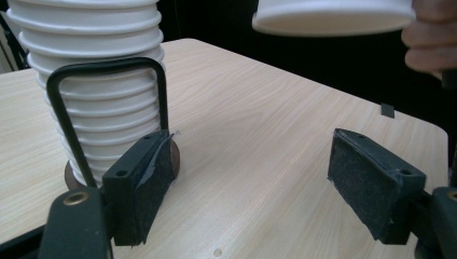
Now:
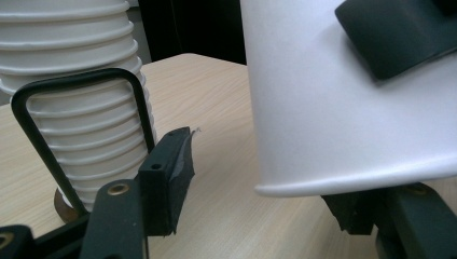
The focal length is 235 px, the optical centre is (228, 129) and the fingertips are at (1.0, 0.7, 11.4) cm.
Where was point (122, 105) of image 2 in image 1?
[145, 92]
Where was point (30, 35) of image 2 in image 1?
[72, 20]
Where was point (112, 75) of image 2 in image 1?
[141, 63]
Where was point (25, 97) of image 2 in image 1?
[59, 79]
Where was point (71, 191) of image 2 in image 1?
[87, 170]
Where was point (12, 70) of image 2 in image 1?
[50, 51]
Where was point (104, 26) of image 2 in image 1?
[138, 16]
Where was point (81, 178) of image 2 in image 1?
[98, 158]
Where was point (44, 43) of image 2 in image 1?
[84, 29]
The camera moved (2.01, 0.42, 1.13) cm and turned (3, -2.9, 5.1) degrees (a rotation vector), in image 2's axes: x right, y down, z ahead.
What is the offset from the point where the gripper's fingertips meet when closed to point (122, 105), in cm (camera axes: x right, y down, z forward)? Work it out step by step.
Same point in image 1: (145, 92)
Lens distortion: small
Corrected for the turn = (145, 92) rotated by (-3, 2.9, -5.1) degrees = (156, 112)
Parallax in x = 156 - 122 = 34 px
Pixels from centre = 156 - 228 = -72 px
Depth = (focal length · move right - pixels from centre · move ahead) / parallax = (235 · 2.01 - (-72) · 1.13) / 34 = (472.35 - (-81.36)) / 34 = 553.71 / 34 = 16.3 cm
Right of the camera = (x - centre x) · depth / focal length = (122 - 228) · 16.3 / 235 = -7.4 cm
Down from the camera = (y - centre y) · depth / focal length = (105 - 129) · 16.3 / 235 = -1.7 cm
From the fingertips = (right, down, depth) - fingertips = (-7.4, -1.7, 16.3) - (1.0, 0.7, 11.4) = (-8.4, -2.4, 4.9) cm
Would the fingertips close on that exact spot? no
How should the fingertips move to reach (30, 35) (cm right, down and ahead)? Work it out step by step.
Same point in image 1: (72, 20)
Lens distortion: small
Corrected for the turn = (72, 20) rotated by (-3, 2.9, -5.1) degrees = (84, 51)
Parallax in x = 84 - 30 = 54 px
Pixels from centre = 84 - 228 = -144 px
Depth = (focal length · move right - pixels from centre · move ahead) / parallax = (235 · 2.01 - (-144) · 1.13) / 54 = (472.35 - (-162.72)) / 54 = 635.07 / 54 = 11.8 cm
Right of the camera ≈ -10.1 cm
Down from the camera ≈ -4.8 cm
From the fingertips = (right, down, depth) - fingertips = (-10.1, -4.8, 11.8) - (1.0, 0.7, 11.4) = (-11.1, -5.5, 0.4) cm
Would the fingertips close on that exact spot? no
